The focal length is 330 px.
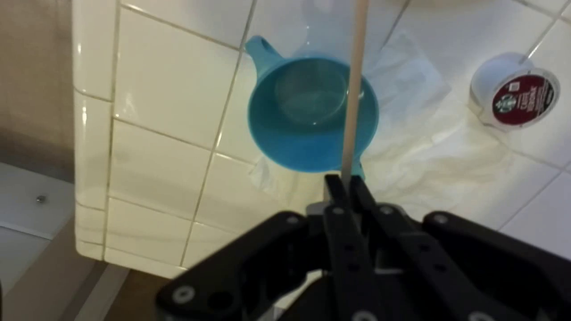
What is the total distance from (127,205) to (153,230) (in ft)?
0.157

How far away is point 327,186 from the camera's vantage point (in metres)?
0.155

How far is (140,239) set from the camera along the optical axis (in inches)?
16.97

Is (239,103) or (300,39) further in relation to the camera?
(239,103)

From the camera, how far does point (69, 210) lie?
139.7 centimetres

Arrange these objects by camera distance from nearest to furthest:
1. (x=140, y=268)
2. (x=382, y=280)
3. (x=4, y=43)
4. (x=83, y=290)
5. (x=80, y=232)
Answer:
(x=382, y=280) → (x=80, y=232) → (x=140, y=268) → (x=4, y=43) → (x=83, y=290)

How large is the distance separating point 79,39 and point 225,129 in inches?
5.81

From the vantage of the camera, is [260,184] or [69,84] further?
[69,84]

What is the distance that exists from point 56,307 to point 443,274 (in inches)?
75.58

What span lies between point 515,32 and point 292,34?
0.582ft

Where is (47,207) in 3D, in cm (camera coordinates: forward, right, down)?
(136.9, -99.9, 19.4)

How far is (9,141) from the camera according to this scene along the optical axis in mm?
1531

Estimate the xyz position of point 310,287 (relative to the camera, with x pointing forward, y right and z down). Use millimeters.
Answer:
(91, 7, 35)

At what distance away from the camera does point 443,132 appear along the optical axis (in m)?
0.313

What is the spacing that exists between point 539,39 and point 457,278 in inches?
10.73

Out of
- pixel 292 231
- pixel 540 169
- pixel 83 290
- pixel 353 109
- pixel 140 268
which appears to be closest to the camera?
pixel 292 231

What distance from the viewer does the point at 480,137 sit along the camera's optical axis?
0.315m

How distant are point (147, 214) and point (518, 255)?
0.391 metres

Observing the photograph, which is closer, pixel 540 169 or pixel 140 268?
pixel 540 169

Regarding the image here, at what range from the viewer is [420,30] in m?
0.265

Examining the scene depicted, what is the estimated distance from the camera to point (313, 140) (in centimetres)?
29.4

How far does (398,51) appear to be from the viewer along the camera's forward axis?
27.4 cm

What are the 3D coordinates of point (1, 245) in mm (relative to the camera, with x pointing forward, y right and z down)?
(1182, -1030, 305)
